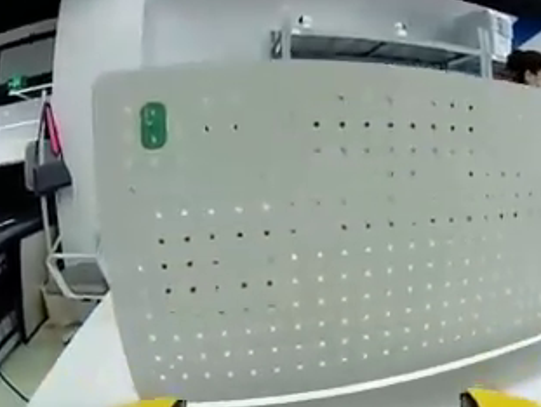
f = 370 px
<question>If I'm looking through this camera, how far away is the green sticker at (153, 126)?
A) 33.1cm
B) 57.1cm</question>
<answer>A</answer>
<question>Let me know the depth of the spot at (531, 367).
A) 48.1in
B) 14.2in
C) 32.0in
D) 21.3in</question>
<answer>B</answer>
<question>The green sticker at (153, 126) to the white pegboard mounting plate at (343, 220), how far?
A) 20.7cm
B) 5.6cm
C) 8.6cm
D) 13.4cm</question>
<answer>A</answer>
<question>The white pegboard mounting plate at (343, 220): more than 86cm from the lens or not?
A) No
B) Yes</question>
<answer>A</answer>
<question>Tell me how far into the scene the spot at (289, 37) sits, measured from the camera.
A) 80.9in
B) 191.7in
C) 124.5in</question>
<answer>A</answer>
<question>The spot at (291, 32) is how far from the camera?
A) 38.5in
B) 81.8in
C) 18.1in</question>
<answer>B</answer>
